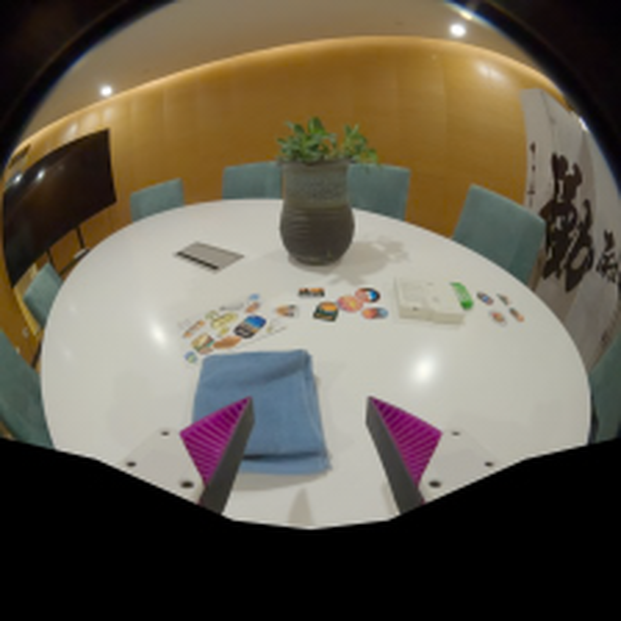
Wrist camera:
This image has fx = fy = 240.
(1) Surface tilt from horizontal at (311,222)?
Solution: 75 deg
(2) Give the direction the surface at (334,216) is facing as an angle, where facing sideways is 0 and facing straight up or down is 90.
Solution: 15 deg
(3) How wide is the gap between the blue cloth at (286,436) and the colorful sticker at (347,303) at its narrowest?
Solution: 7.2 in
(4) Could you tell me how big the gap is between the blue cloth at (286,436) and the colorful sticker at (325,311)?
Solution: 5.4 in
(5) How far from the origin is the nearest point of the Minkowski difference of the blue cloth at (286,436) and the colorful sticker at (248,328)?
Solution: 3.9 in
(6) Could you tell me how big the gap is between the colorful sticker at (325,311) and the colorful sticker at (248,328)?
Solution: 3.9 in
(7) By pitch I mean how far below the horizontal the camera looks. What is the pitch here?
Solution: 39 deg
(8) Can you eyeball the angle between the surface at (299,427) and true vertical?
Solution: 84 deg
